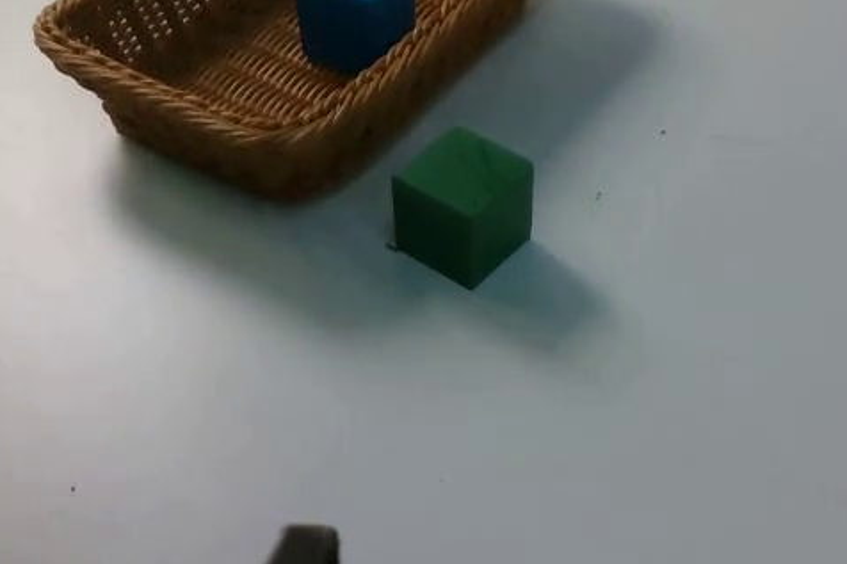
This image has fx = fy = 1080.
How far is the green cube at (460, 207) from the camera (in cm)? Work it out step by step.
True size ~ 6.6 cm
Endpoints: (429, 264), (496, 145)
Size in pixels = sqrt((496 - 429)**2 + (264 - 145)**2) = 137 px
Distance = focal length * true size / size in pixels = 1080 * 6.6 / 137 = 52.0 cm
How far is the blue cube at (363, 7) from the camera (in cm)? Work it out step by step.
True size ~ 6.6 cm
Endpoints: (298, 7), (413, 7)
Size in pixels = 413 - 298 = 115 px
Distance = focal length * true size / size in pixels = 1080 * 6.6 / 115 = 62.0 cm
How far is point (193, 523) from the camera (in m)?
0.45
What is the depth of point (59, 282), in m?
0.55
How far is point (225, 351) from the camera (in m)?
0.51
